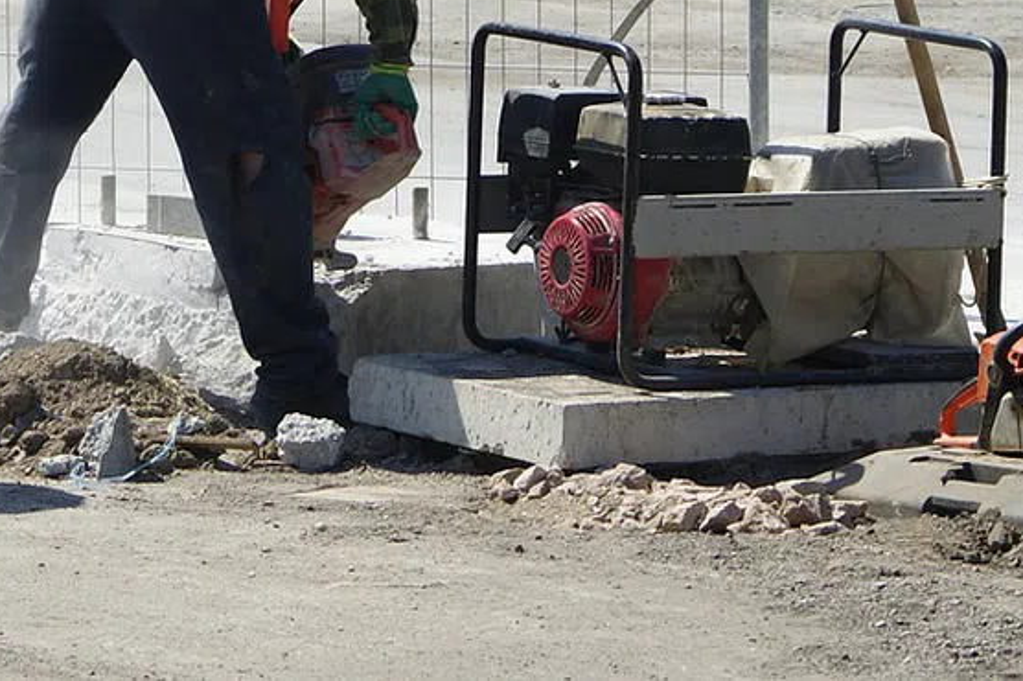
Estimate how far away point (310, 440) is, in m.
11.719
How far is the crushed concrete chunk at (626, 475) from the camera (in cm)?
1101.6
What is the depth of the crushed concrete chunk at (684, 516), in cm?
1050.8
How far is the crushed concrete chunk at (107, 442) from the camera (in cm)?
1148.4
